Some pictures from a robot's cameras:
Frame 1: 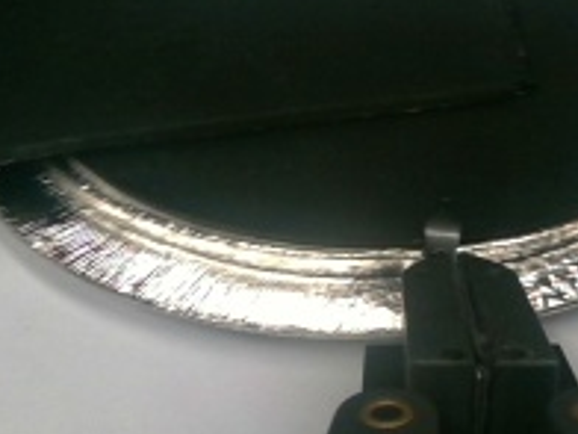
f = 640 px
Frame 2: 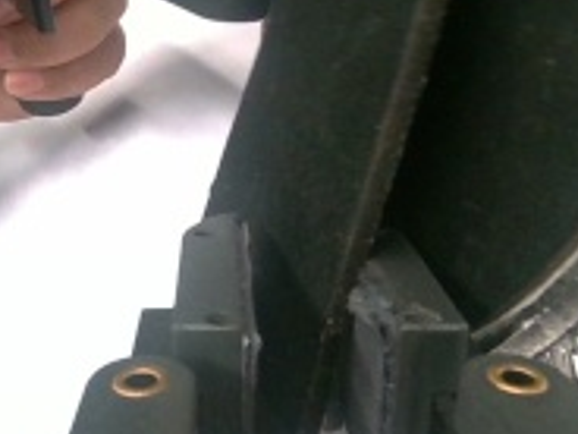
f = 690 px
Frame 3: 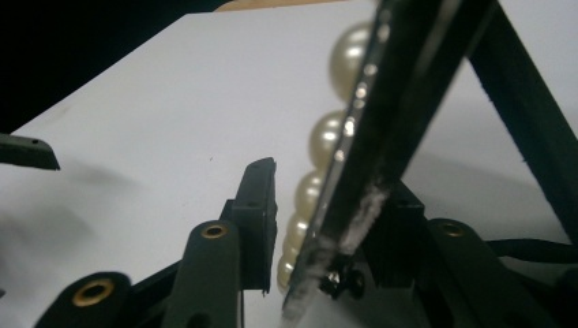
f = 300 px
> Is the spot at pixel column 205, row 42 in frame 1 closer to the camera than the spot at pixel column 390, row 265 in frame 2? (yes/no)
no
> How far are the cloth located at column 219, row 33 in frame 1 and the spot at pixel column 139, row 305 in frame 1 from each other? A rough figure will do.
58 millimeters
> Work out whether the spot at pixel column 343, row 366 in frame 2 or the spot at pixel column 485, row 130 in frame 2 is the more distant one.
the spot at pixel column 485, row 130 in frame 2
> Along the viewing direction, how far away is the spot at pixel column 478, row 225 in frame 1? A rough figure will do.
98 millimeters
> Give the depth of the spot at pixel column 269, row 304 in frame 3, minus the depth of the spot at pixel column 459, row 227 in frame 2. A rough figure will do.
41 millimeters
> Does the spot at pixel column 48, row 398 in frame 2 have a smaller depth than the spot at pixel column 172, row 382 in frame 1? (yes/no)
no
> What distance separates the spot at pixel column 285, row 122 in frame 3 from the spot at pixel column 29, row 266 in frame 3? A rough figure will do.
199 millimeters
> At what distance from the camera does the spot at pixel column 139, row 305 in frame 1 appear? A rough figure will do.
109 millimeters
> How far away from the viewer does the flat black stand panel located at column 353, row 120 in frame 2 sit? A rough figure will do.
82 millimeters
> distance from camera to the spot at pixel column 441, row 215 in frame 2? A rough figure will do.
95 millimeters
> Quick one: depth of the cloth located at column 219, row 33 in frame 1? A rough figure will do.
136 millimeters
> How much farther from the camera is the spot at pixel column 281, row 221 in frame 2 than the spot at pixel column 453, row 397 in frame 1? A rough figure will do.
28 millimeters
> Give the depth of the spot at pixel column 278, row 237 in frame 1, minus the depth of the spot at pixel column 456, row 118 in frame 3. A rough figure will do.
-80 millimeters
